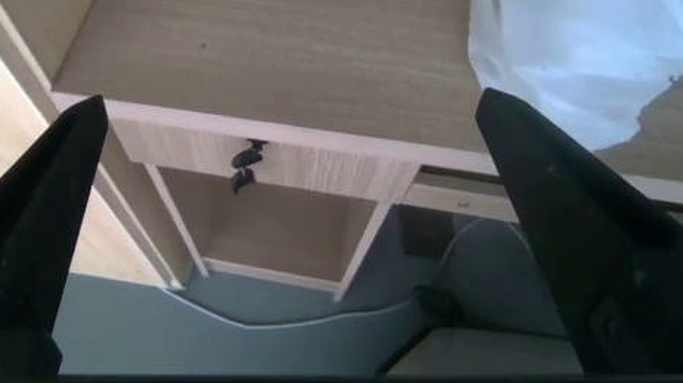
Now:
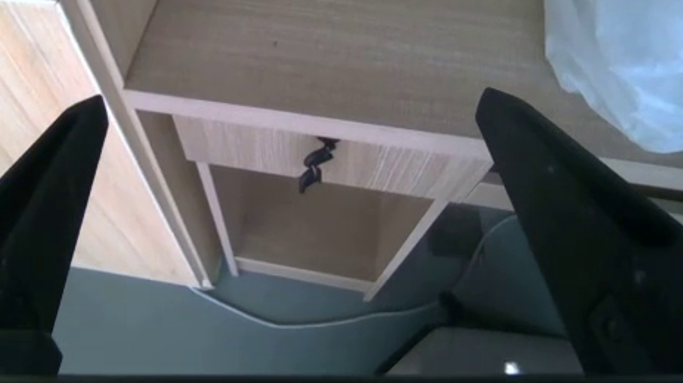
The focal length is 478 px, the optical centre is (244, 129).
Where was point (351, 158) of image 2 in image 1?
[285, 160]
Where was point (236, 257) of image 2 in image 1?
[204, 257]
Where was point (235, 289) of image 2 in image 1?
[204, 290]
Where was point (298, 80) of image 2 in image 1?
[224, 82]
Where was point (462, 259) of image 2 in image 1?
[432, 260]
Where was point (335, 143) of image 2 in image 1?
[263, 145]
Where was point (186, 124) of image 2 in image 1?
[122, 126]
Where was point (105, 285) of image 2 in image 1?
[76, 285]
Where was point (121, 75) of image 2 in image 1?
[48, 78]
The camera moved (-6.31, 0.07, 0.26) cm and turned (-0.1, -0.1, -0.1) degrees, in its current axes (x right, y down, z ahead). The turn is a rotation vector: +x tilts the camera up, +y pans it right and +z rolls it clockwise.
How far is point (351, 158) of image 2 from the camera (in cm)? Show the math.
Match in image 1: (285, 160)
Lens distortion: small
Without the rotation = (285, 160) rotated by (0.1, 0.1, 0.1) degrees = (286, 159)
Shift in x = 286 - 351 = -65 px
Pixels from centre = 286 - 244 = 42 px
Depth = (focal length × move right - pixels from centre × move ahead) / shift = (478 × (-6.31) - 42 × 0.26) / (-65) = (-3016.18 - 10.92) / (-65) = -3027.1 / (-65) = 46.6 cm
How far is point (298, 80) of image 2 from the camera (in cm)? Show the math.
Match in image 1: (224, 82)
Lens distortion: small
Without the rotation = (224, 82) rotated by (0.1, 0.1, 0.1) degrees = (225, 81)
Shift in x = 225 - 298 = -73 px
Pixels from centre = 225 - 244 = -19 px
Depth = (focal length × move right - pixels from centre × move ahead) / shift = (478 × (-6.31) - (-19) × 0.26) / (-73) = (-3016.18 - (-4.94)) / (-73) = -3011.24 / (-73) = 41.2 cm
